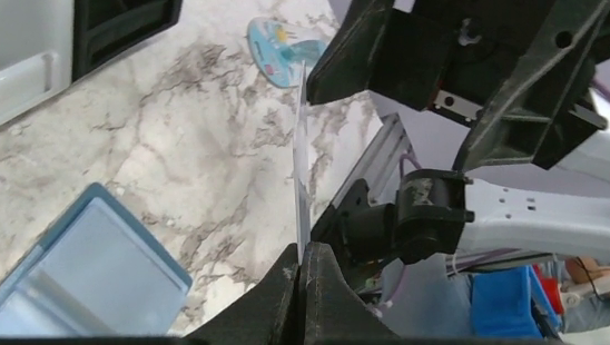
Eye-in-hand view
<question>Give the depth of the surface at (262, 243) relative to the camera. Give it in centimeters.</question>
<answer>Roughly 44.9 centimeters</answer>
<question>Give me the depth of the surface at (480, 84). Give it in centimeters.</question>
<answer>Roughly 27.3 centimeters</answer>
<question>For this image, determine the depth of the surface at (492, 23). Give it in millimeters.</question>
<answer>Roughly 254 millimeters</answer>
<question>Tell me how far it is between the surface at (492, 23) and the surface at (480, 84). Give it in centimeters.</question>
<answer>Roughly 3.4 centimeters</answer>
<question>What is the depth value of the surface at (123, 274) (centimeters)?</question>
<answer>Roughly 31.1 centimeters</answer>
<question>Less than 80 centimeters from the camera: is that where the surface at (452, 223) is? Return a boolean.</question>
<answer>True</answer>
